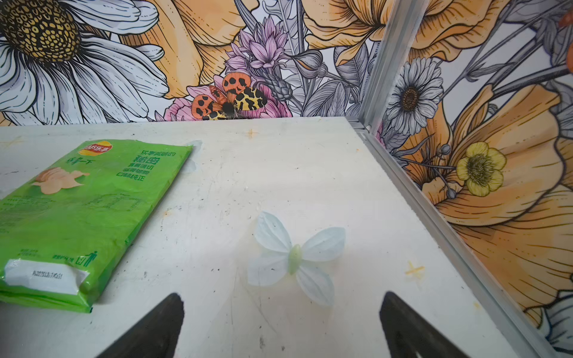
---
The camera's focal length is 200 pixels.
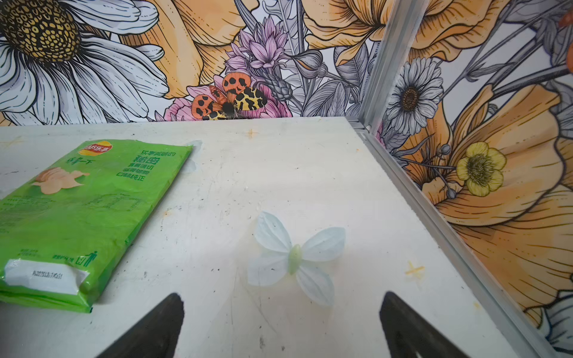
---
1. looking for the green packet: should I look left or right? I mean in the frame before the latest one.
left
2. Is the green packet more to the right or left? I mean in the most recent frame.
left
